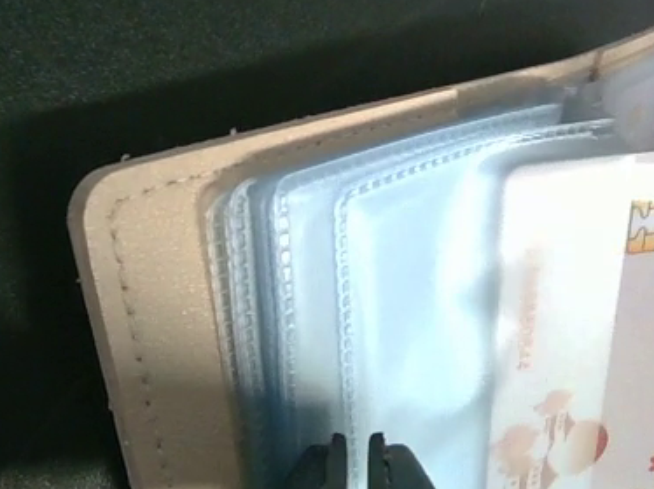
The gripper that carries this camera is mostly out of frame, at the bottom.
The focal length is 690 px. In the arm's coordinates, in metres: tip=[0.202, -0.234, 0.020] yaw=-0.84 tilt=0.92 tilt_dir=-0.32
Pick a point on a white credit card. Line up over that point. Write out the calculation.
White credit card: at (640, 262)
Spot straight below the gripper: (351, 477)
Error right in the picture ~ 0.045 m
Error up in the picture ~ 0.029 m
Picture right, in the arm's axes = (cos(yaw), sin(yaw)) = (cos(-0.84), sin(-0.84)) = (0.667, -0.745)
Picture up, in the arm's axes = (-sin(yaw), cos(yaw)) = (0.745, 0.667)
Move = error right * picture right + error up * picture up = 0.045 * (0.667, -0.745) + 0.029 * (0.745, 0.667) = (0.052, -0.014) m
New position = tip + move = (0.202, -0.234) + (0.052, -0.014) = (0.254, -0.248) m
Distance to move = sqrt(0.052**2 + (-0.014)**2) = 0.054 m
Lined up to begin with (within 0.02 m)? 0.054 >= 0.02, so no
